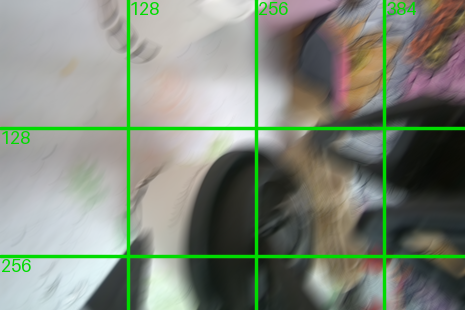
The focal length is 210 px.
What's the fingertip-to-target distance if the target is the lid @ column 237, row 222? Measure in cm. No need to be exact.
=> 2 centimeters
